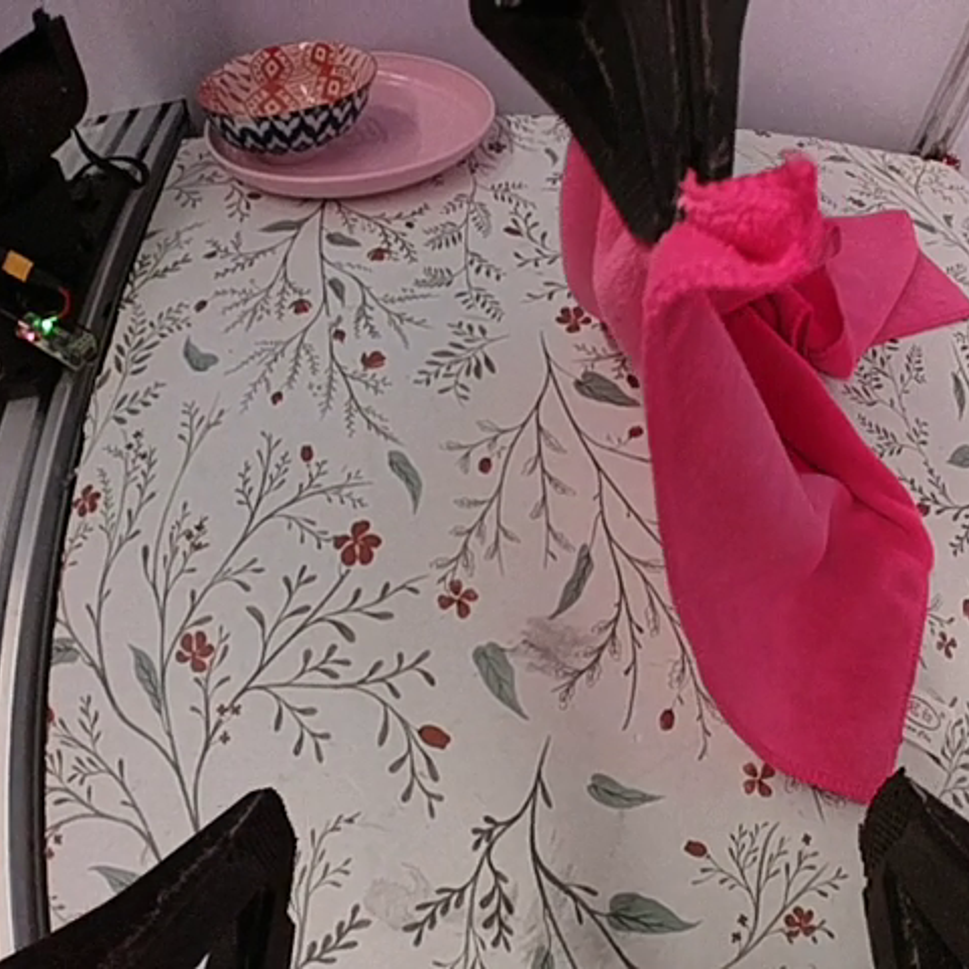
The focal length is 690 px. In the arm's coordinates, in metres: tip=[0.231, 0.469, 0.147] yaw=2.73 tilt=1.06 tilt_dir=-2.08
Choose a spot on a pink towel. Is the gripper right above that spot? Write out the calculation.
Pink towel: at (820, 685)
Spot straight below the gripper: (517, 869)
Error right in the picture ≈ 0.118 m
Error up in the picture ≈ 0.066 m
Picture right, in the arm's axes = (cos(yaw), sin(yaw)) = (cos(2.73), sin(2.73)) = (-0.916, 0.400)
Picture up, in the arm's axes = (-sin(yaw), cos(yaw)) = (-0.400, -0.916)
Move = error right × picture right + error up × picture up = 0.118 × (-0.916, 0.400) + 0.066 × (-0.400, -0.916) = (-0.134, -0.013) m
New position = tip + move = (0.231, 0.469) + (-0.134, -0.013) = (0.097, 0.456) m
Length of the move = √((-0.134)² + (-0.013)²) = 0.135 m
Lined up (within 0.02 m)? 0.135 ≥ 0.02, so no
